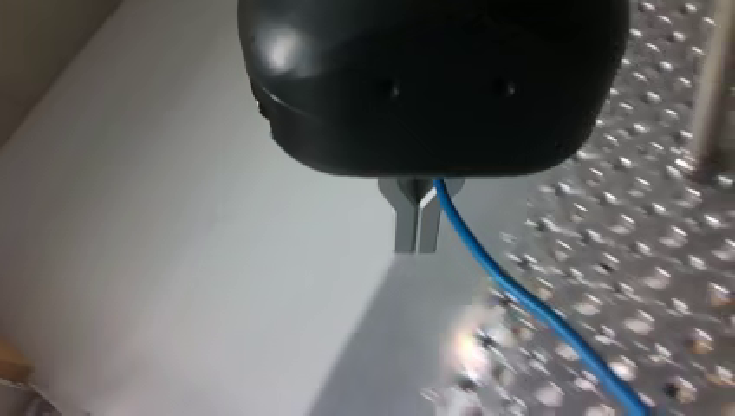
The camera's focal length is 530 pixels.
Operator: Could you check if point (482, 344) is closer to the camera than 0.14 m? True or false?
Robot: False.
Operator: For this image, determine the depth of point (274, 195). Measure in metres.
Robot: About 0.320 m.
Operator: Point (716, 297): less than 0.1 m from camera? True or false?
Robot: False.
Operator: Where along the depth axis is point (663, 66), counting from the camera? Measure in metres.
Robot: About 0.263 m.
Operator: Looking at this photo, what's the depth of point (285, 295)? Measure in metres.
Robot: About 0.280 m.
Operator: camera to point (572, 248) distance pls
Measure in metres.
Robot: About 0.234 m.
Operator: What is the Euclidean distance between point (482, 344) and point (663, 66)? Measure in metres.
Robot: About 0.166 m.
